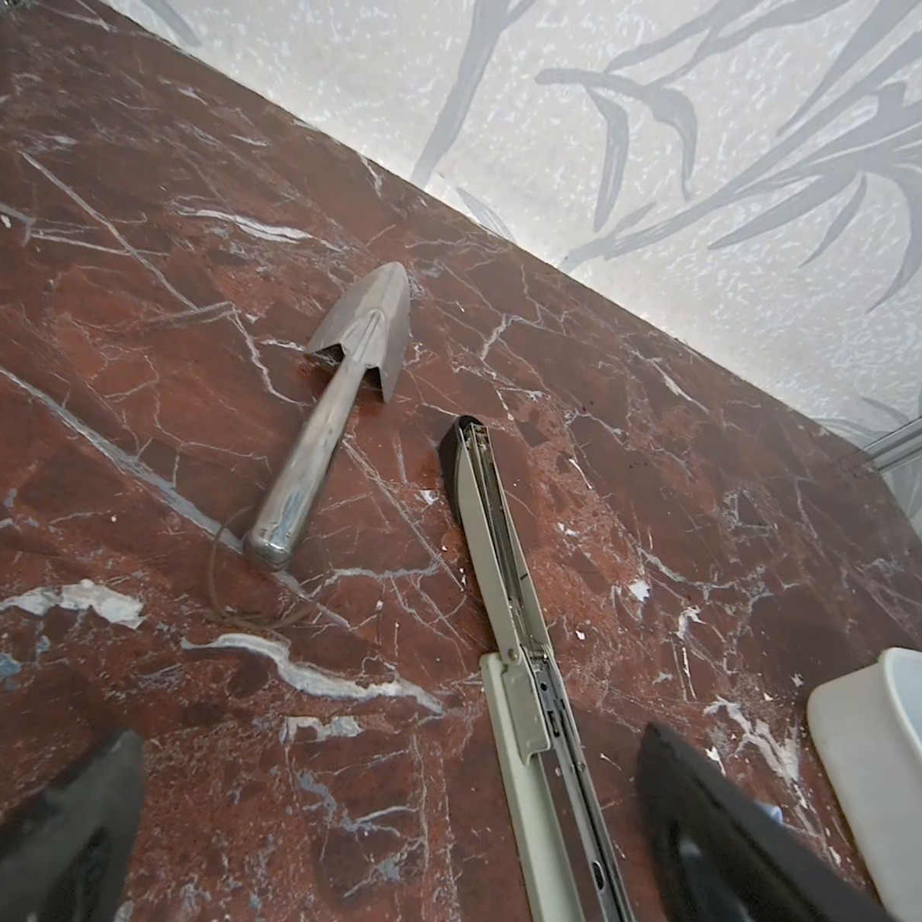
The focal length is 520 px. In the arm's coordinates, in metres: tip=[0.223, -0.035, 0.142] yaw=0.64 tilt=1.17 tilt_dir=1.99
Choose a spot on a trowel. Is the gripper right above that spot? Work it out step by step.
Trowel: at (362, 335)
Spot straight below the gripper: (214, 823)
Gap right in the picture: about 0.040 m
Gap up in the picture: about 0.245 m
Picture right, in the arm's axes = (cos(yaw), sin(yaw)) = (cos(0.64), sin(0.64)) = (0.802, 0.597)
Picture up, in the arm's axes = (-sin(yaw), cos(yaw)) = (-0.597, 0.802)
Move = gap right * picture right + gap up * picture up = 0.040 * (0.802, 0.597) + 0.245 * (-0.597, 0.802) = (-0.114, 0.220) m
Target = tip + move = (0.223, -0.035) + (-0.114, 0.220) = (0.109, 0.185) m
Distance to move = sqrt((-0.114)^2 + 0.220^2) = 0.248 m
Lined up (within 0.02 m)? 0.248 >= 0.02, so no
